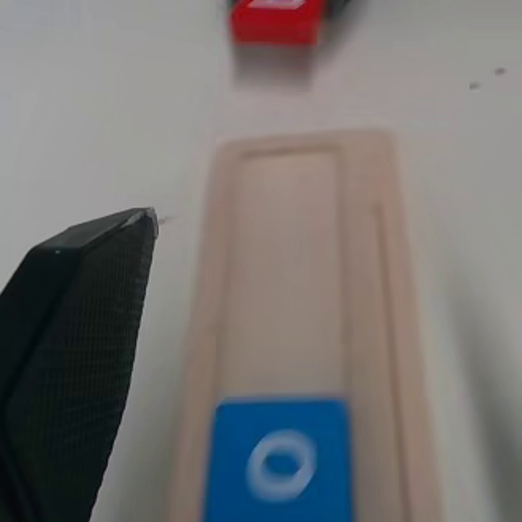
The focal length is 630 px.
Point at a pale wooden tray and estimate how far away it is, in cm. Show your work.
Location: (305, 310)
Opposite edges: (189, 340), (418, 340)
Size in pixels = 418 - 189 = 229 px
Actual size ≈ 6.1 cm
Distance from the camera = focal length * actual size / size in pixels = 630 * 6.1 / 229 = 16.8 cm
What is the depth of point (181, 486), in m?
0.143
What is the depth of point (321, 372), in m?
0.160
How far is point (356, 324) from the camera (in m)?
0.168
